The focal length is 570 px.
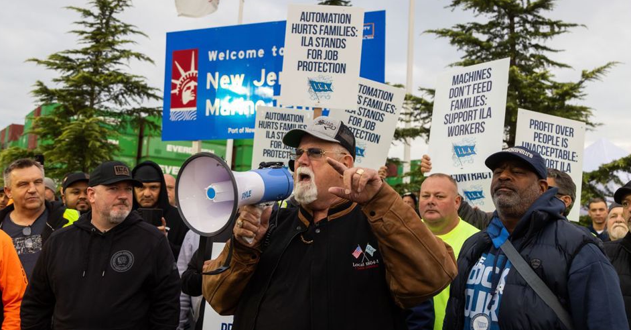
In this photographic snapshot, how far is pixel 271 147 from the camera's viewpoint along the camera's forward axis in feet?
24.4

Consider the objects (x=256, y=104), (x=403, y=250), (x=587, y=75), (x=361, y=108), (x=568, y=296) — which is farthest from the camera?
(x=587, y=75)

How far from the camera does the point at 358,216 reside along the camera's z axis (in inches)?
101

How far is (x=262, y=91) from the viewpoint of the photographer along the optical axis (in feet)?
32.0

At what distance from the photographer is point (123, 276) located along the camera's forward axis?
3607 millimetres

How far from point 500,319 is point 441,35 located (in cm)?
1418

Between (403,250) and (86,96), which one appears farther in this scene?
(86,96)

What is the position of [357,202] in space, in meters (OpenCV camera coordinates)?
(0.16, 0.14, 2.19)

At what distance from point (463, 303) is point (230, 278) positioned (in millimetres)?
1248

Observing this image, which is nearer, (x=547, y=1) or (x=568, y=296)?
(x=568, y=296)

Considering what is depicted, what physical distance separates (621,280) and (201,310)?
3.21 metres

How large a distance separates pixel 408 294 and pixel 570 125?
18.5ft

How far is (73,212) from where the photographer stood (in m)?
5.16

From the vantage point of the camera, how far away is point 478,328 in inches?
111

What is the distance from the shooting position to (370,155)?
7.04 meters

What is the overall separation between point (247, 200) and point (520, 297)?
1.37 meters

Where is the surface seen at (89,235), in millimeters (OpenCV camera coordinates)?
(-1500, 464, 3749)

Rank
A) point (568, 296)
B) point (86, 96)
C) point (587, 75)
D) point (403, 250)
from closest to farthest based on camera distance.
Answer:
point (403, 250)
point (568, 296)
point (587, 75)
point (86, 96)

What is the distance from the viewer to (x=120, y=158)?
65.7 feet

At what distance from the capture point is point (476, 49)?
1578 cm

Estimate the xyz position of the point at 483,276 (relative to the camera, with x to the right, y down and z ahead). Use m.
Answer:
(0.86, 0.57, 2.91)

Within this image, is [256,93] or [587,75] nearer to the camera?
[256,93]

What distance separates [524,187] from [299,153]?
1.27 metres
